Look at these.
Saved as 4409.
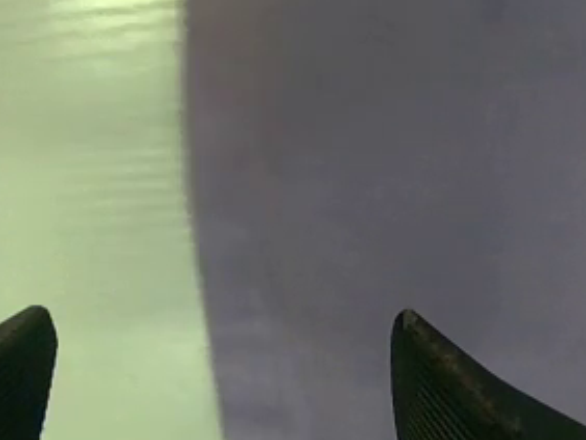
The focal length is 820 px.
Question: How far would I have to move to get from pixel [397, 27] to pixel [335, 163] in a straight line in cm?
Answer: 4cm

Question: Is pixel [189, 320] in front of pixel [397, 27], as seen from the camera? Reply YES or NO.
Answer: NO

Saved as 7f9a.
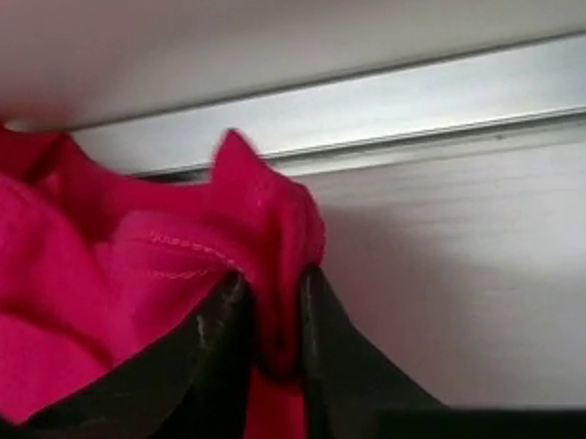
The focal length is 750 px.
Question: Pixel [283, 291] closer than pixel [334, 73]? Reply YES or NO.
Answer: YES

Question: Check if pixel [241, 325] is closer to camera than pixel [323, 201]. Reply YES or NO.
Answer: YES

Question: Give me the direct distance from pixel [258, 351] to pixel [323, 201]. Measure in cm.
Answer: 7cm

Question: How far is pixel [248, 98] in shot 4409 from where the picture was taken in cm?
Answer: 21cm

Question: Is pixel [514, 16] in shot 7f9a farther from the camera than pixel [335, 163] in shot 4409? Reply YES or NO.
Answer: NO

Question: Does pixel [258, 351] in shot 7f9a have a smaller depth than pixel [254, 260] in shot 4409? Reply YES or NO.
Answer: YES

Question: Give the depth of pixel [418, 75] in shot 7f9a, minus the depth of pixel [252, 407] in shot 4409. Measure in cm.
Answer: -4cm

